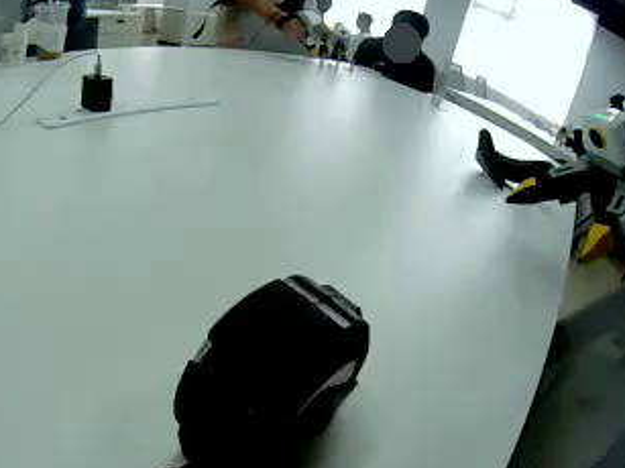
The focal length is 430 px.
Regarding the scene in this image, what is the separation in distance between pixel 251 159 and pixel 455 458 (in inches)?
15.82

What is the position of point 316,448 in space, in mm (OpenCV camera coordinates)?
(5, 112, 207)

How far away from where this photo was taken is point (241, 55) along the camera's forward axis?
1.347m

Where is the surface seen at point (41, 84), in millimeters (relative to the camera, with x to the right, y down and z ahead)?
(-478, -310, 660)

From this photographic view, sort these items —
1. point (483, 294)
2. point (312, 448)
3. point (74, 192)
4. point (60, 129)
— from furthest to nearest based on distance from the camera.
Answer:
1. point (60, 129)
2. point (483, 294)
3. point (74, 192)
4. point (312, 448)

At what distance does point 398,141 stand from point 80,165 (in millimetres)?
596

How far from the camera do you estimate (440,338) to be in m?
0.323

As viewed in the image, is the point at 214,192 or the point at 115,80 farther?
the point at 115,80

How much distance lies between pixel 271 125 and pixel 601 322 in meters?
0.533

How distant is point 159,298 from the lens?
268 mm

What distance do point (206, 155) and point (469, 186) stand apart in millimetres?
460

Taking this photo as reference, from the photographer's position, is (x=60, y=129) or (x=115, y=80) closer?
(x=60, y=129)

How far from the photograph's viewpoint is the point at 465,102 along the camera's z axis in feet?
10.887

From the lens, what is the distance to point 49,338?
0.686 ft

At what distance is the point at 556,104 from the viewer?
14.294 feet

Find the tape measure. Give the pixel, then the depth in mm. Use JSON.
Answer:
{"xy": [271, 381], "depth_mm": 140}

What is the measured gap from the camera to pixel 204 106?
2.259 feet

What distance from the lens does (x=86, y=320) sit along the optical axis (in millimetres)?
231
